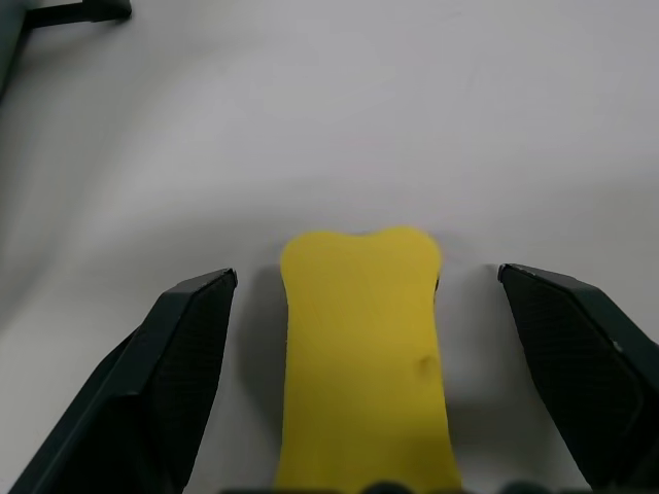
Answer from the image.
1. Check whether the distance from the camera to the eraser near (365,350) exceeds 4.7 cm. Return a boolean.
true
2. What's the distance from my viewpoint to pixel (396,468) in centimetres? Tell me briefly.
The photo places pixel (396,468) at a depth of 7.3 cm.
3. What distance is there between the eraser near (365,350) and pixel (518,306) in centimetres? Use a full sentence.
The distance separating the eraser near (365,350) and pixel (518,306) is roughly 3.4 cm.
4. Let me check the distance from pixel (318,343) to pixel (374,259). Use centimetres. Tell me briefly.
The estimated distance from pixel (374,259) to pixel (318,343) is 2.3 cm.
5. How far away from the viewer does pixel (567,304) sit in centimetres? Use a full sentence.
The estimated depth of pixel (567,304) from the camera is 7.3 cm.
